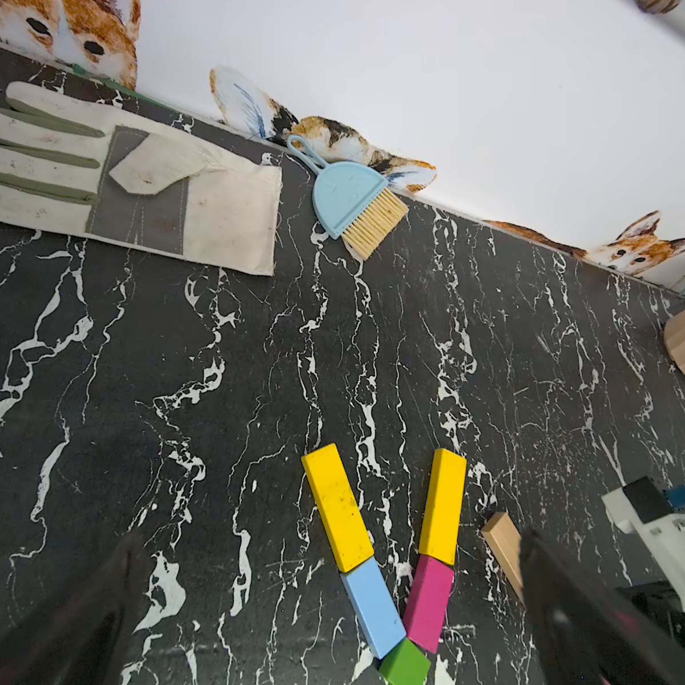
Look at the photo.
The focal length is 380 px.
> Which way should the end effector shift to line up with the blue hand brush seen at (357,208), left or right?
Right for the blue hand brush seen at (357,208).
> Would the gripper still be short of the yellow stub seen at (334,495) after advancing 4 inches in the direction it points?
yes
> Is the work glove seen at (182,201) found on the right side of the jaws from the camera's view?
no
> What's the left-right separation from the fingertips to the green block seen at (406,664)?
I'd say 2.1 inches right.
> Looking down the gripper's axis, how far ahead of the tips is the green block seen at (406,664)?
Approximately 3.6 inches.
